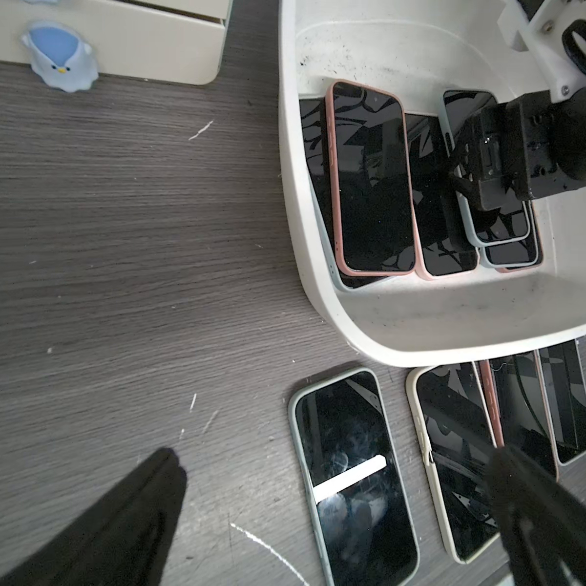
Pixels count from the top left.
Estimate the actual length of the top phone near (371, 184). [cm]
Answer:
about 15.0cm
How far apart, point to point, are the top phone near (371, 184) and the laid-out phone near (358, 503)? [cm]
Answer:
about 22.7cm
